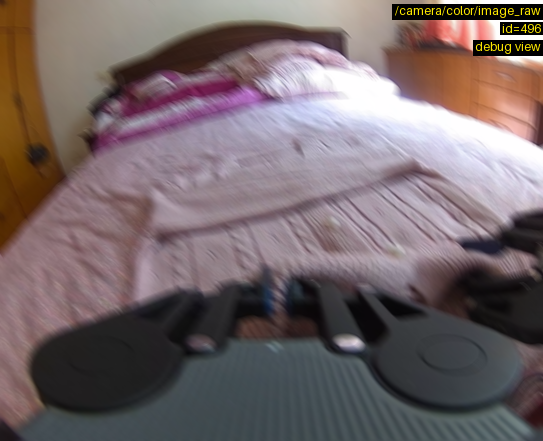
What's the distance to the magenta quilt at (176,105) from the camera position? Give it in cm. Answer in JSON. {"answer_cm": 148}
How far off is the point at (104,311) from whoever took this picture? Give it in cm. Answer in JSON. {"answer_cm": 21}
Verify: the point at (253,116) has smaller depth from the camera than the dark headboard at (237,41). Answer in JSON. {"answer": true}
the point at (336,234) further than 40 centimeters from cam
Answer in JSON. {"answer": false}
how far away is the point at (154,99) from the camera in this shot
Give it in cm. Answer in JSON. {"answer_cm": 155}
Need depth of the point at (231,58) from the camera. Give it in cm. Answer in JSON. {"answer_cm": 170}
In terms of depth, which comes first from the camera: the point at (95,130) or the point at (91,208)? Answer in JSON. {"answer": "point at (91,208)"}
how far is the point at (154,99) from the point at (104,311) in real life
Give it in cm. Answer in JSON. {"answer_cm": 175}
